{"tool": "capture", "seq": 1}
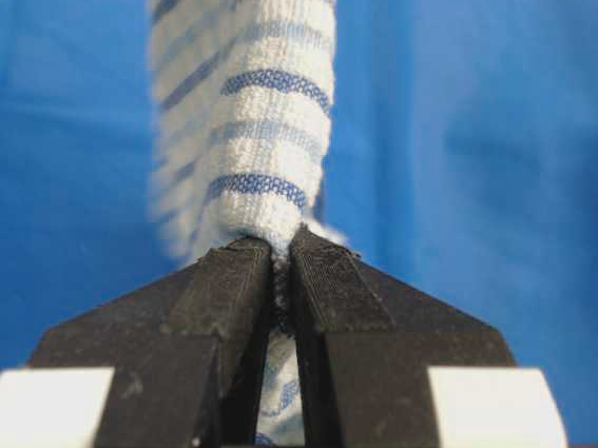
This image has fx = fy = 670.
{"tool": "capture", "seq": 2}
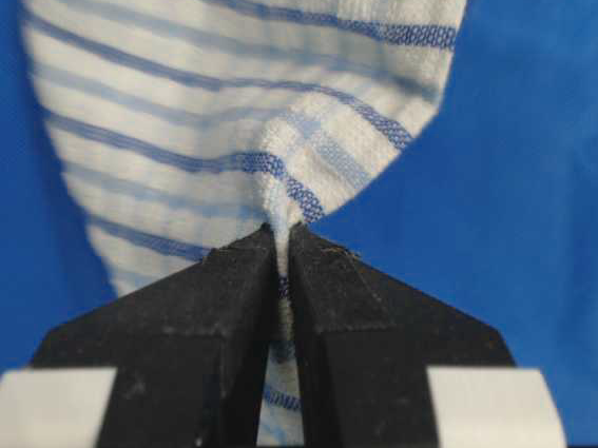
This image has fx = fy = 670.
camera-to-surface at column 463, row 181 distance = 23.3 cm
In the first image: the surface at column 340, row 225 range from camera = 47.3 cm
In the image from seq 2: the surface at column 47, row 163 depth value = 22.3 cm
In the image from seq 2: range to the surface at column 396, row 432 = 7.4 cm
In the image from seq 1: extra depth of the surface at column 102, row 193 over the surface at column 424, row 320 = 36.1 cm
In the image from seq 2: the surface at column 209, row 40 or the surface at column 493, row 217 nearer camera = the surface at column 209, row 40
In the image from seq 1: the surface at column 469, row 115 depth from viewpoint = 51.7 cm
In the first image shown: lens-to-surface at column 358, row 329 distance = 9.5 cm
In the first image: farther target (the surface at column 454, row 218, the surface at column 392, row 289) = the surface at column 454, row 218
